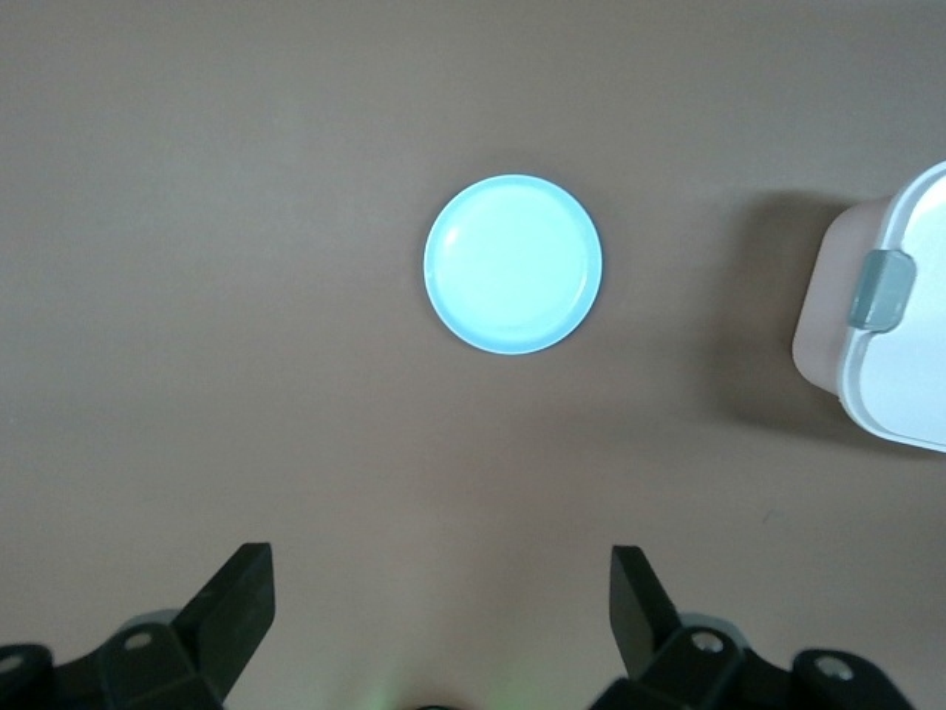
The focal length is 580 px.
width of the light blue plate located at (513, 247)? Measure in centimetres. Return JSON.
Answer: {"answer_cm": 18.5}
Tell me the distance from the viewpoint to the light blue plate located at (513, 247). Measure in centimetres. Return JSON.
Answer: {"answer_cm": 60.7}
